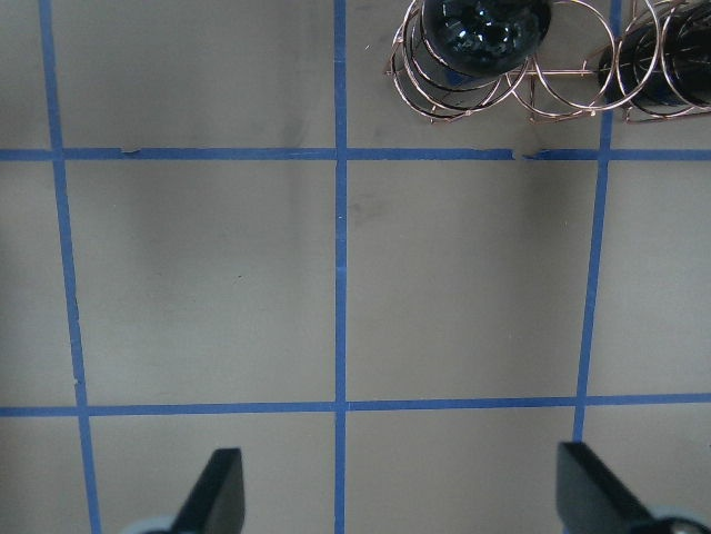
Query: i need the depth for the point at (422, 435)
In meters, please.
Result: 0.511
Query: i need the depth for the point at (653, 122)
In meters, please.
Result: 0.460
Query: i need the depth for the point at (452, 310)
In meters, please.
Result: 0.487
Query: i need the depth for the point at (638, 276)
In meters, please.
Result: 0.488
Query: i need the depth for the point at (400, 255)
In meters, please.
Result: 0.474
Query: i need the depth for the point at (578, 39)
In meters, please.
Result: 0.442
